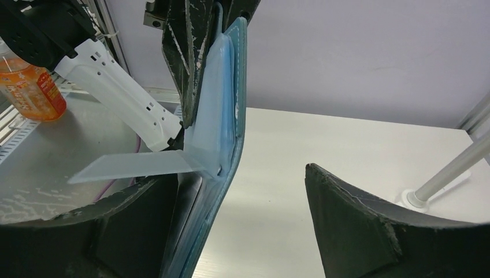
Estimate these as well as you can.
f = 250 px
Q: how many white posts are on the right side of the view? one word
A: One
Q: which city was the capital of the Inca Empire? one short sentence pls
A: The capital of the Inca Empire was Cusco.
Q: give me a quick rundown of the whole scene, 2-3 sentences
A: A translucent light-blue plastic piece stands in the middle of the view, with black and white mechanical parts behind it. A pale tabletop fills the right side with a white post near the edge, and a grey surface with something orange on it is at the left. The wall behind is plain and light.
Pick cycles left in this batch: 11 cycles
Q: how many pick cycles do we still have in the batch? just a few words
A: 11 cycles left
Q: Estimate how far the point at (222, 127) sits to the left or right of the gripper tips.
A: Around 0.8 centimeters to the left.
